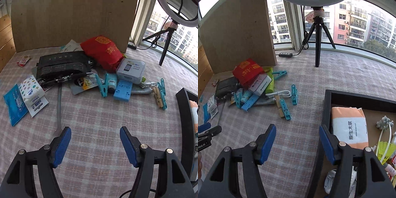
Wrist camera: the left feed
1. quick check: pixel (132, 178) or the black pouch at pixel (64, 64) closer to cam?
Pixel (132, 178).
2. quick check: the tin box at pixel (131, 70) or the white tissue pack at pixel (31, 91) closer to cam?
The white tissue pack.
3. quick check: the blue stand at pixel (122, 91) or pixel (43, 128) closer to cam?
Pixel (43, 128).
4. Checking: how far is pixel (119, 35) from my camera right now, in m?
0.270 metres.
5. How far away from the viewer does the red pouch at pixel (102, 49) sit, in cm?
21.6 centimetres.
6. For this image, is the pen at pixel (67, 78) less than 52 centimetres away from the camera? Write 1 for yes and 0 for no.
1
